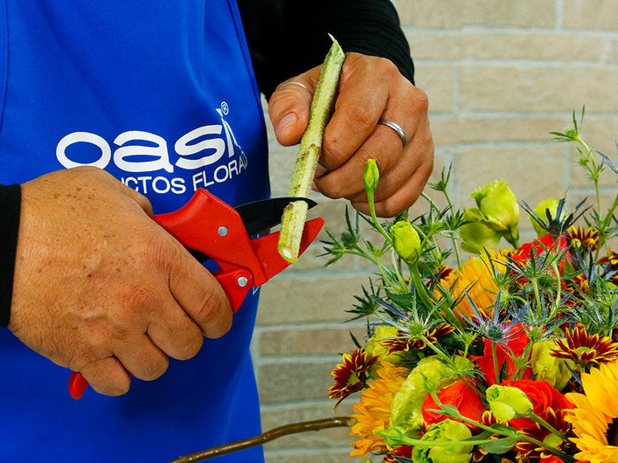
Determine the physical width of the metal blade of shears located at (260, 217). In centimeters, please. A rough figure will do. 2 cm
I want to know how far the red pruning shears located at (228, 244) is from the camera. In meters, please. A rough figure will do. 0.75 m
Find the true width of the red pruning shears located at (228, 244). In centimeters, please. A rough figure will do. 7 cm
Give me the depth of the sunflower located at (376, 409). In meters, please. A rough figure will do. 0.71 m
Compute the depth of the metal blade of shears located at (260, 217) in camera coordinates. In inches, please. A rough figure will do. 30 in
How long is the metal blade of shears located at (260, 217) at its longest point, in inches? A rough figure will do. 3 in
